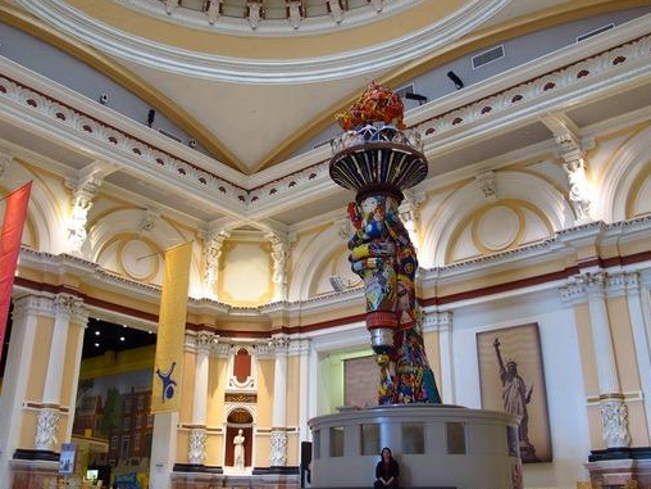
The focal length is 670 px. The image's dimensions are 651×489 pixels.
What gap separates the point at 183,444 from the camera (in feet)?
58.7

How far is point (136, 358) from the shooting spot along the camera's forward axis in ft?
78.1

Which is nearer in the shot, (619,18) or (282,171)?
(619,18)

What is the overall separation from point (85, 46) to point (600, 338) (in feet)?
48.2

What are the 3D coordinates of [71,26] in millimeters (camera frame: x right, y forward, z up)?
(-6840, 17552, 5856)

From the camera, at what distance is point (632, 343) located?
44.7 feet

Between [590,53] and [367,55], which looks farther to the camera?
[367,55]

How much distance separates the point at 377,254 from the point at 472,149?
21.7 feet

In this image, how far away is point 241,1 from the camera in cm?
1961

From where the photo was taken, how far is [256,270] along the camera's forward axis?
68.2ft

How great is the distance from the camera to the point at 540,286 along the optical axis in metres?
15.4

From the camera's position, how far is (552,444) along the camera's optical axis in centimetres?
1446

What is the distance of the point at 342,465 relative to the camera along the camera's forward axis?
9626 millimetres

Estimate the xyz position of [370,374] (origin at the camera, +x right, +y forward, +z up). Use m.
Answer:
(1.23, 18.42, -3.52)

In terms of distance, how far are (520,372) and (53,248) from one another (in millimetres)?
11302

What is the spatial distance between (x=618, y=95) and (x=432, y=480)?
954 cm

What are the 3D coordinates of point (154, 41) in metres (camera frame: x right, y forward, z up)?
(-4.94, 18.96, 5.85)

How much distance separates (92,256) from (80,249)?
976 millimetres

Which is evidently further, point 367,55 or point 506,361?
point 367,55

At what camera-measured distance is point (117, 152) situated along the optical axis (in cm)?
1666

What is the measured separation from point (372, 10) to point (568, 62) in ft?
21.4
